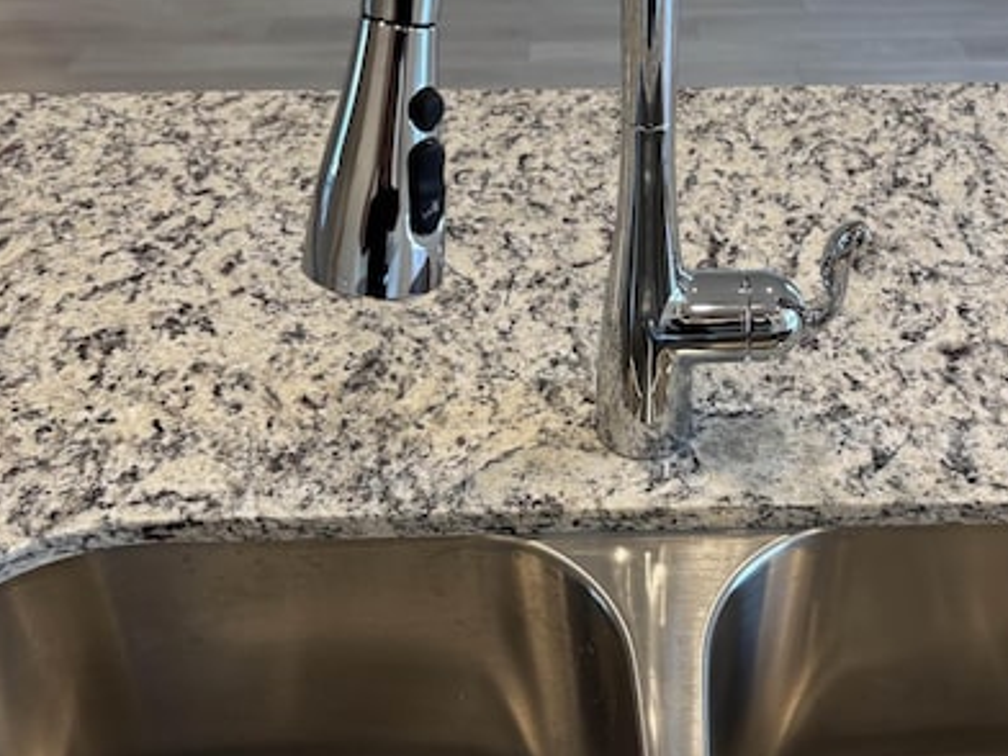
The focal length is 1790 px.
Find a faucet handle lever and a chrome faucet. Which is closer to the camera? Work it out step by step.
Faucet handle lever: pixel (837, 271), depth ≈ 102.0 cm
Chrome faucet: pixel (407, 104), depth ≈ 83.0 cm
Comparison: 83.0 < 102.0
Closer: chrome faucet
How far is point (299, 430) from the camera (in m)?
1.093
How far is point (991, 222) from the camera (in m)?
1.297
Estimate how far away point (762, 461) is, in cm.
107.8
